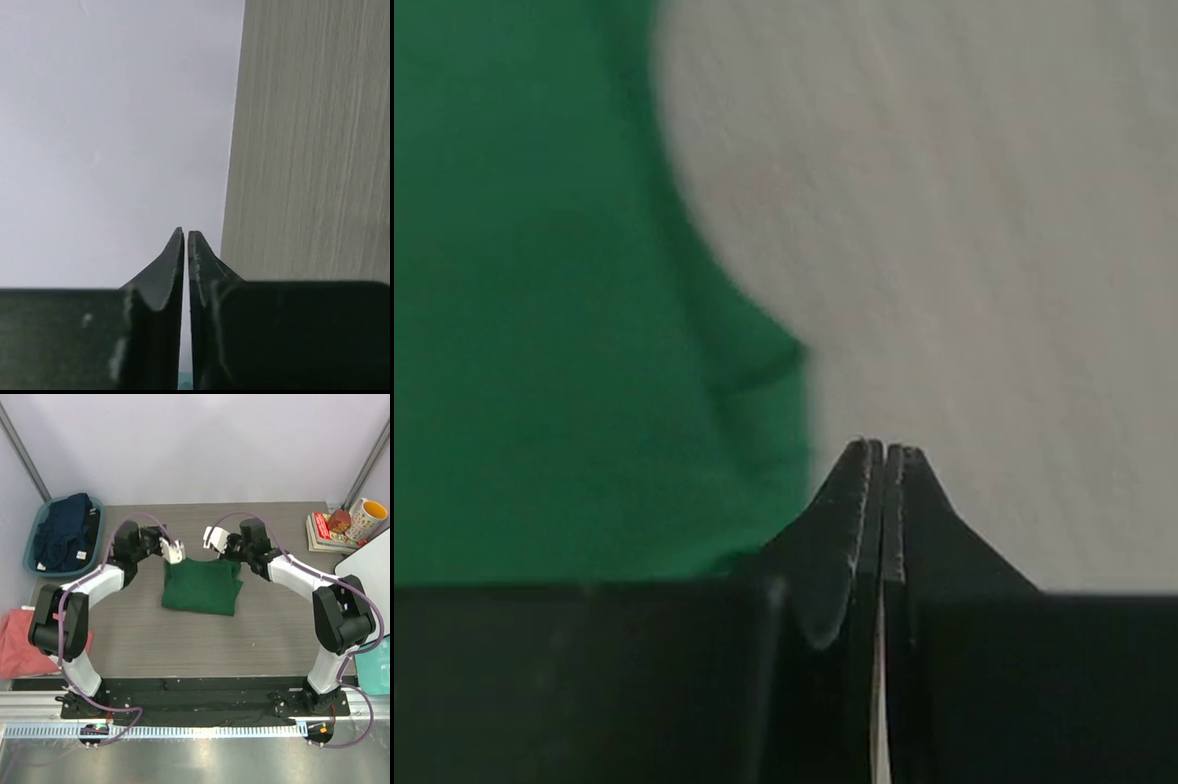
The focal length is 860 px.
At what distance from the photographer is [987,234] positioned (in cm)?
29.9

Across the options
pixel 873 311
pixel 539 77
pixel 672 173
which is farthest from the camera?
pixel 873 311

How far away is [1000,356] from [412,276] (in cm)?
18.8

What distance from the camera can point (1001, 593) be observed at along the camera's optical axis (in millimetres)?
80

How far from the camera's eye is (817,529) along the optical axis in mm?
102

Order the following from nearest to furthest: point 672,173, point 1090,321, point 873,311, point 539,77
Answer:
1. point 539,77
2. point 672,173
3. point 873,311
4. point 1090,321

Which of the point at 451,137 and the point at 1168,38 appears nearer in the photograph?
the point at 451,137

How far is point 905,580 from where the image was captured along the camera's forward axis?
3.35 inches

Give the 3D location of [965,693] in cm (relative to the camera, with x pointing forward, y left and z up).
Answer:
(3.6, -0.8, -1.3)

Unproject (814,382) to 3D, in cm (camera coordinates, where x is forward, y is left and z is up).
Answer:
(27.2, -1.0, 0.3)

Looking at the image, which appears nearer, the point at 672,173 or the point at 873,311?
the point at 672,173

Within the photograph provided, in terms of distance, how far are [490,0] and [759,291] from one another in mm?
104

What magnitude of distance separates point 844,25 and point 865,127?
0.033 metres

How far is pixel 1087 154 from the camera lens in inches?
12.53

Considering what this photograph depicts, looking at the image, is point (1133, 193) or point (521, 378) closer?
point (521, 378)

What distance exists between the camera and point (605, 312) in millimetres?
230

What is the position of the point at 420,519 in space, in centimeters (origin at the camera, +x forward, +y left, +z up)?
(21.8, 8.6, -3.0)

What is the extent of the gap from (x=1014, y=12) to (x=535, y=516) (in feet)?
0.783

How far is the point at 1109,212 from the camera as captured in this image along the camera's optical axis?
0.323 m

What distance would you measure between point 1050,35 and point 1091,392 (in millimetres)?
137

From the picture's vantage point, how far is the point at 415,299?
0.700 feet

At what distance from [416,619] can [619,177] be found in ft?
0.674

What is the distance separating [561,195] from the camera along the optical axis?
0.711 ft
